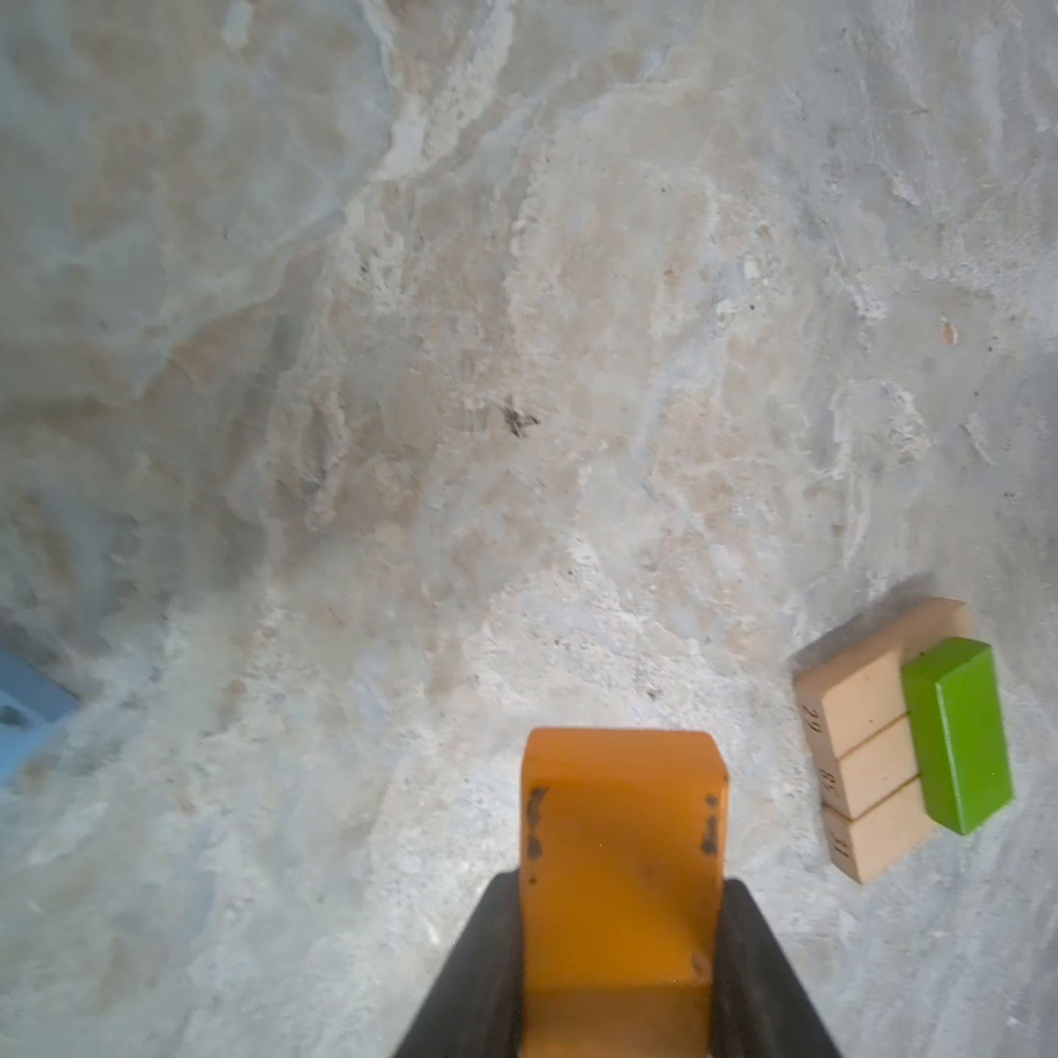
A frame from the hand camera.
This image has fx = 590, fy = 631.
### How far should the jaws open to grab the green brick, in millimetres? Answer in JSON.
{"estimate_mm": 33}

### What's the z-distance of the green brick from the camera, in millimetres? Answer in JSON.
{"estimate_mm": 204}

